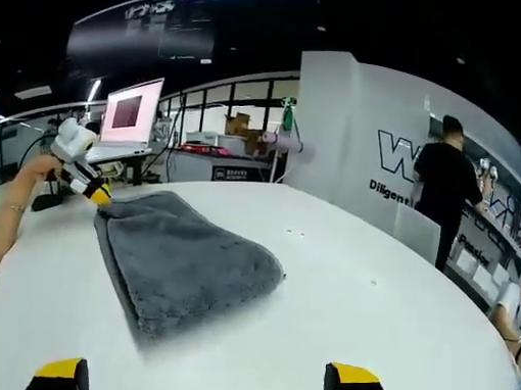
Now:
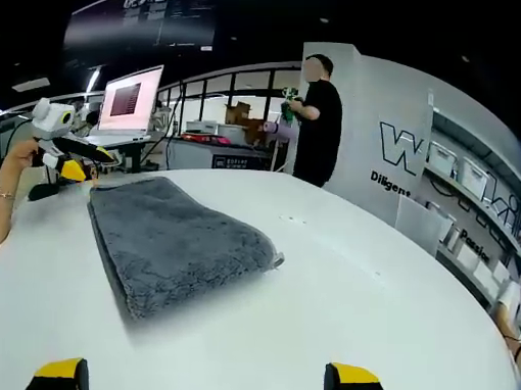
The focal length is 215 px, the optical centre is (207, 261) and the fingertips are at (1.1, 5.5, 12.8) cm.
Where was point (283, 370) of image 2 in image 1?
[285, 382]
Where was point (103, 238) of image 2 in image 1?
[114, 255]
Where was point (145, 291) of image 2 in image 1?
[157, 315]
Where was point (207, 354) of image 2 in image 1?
[214, 372]
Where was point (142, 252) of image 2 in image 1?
[154, 272]
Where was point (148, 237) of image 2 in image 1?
[159, 256]
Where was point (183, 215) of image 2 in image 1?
[193, 234]
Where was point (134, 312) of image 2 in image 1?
[146, 335]
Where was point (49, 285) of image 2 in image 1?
[57, 296]
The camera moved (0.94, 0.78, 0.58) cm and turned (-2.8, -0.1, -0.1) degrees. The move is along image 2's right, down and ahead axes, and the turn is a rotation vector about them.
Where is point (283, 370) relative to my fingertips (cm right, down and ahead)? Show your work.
Match in image 1: (285, 382)
Lens distortion: too large to triangulate
Depth by eye ~ 16.6 cm
Right of the camera ~ 6.8 cm
Down from the camera ~ 9.7 cm
From the fingertips = (right, down, depth) - fingertips = (6.8, 9.7, 16.6) - (1.1, 5.5, 12.8) = (5.7, 4.2, 3.8) cm
Would closing now pinch that exact spot? no
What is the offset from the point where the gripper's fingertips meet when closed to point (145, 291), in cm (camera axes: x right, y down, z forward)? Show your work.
Match in image 1: (157, 315)
Lens distortion: small
Corrected for the turn = (157, 315) rotated by (2.8, 0.1, 0.1) degrees = (158, 304)
Disparity in x = 158 - 145 = 13 px
Pixels from centre = 158 - 207 = -49 px
Depth = (focal length * move right - pixels from centre * move ahead) / disparity = (215 * 0.94 - (-49) * 0.58) / 13 = (202.1 - (-28.42)) / 13 = 230.52 / 13 = 17.7 cm
Right of the camera ~ -5.3 cm
Down from the camera ~ 2.6 cm
From the fingertips = (right, down, depth) - fingertips = (-5.3, 2.6, 17.7) - (1.1, 5.5, 12.8) = (-6.4, -2.9, 4.9) cm
Would closing now pinch that exact spot? no
